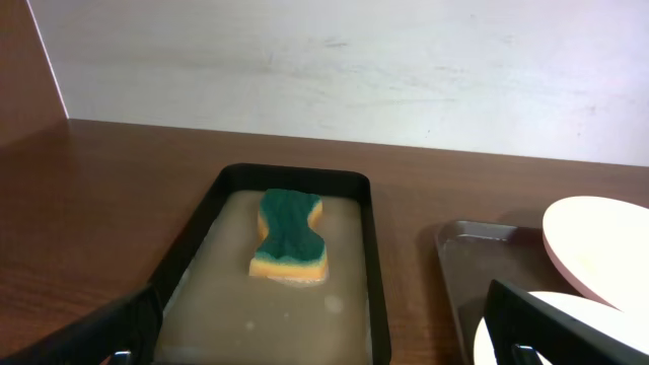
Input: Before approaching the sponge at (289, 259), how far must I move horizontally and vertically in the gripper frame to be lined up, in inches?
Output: 1.3 in left, 5.0 in down
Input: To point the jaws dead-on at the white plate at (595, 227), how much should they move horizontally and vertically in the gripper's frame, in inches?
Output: 12.8 in right, 5.8 in down
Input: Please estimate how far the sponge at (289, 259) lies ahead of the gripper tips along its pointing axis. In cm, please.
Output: 17.5 cm
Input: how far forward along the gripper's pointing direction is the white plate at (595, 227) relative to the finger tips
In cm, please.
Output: 25.8 cm
